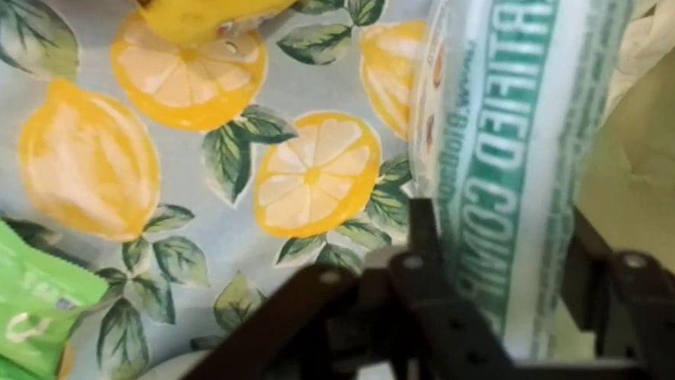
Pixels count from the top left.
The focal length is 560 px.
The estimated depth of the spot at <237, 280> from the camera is 0.350 meters.
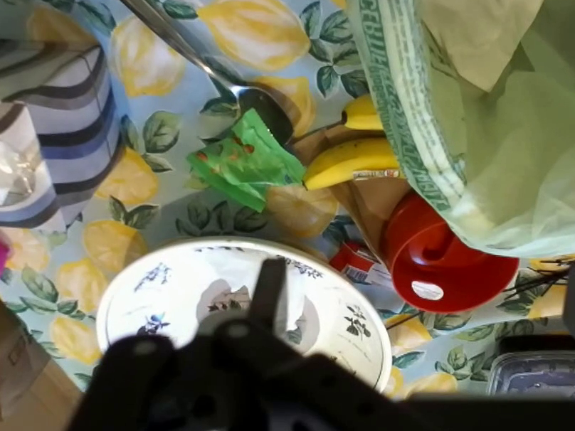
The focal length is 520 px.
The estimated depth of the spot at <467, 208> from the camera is 0.283 meters.
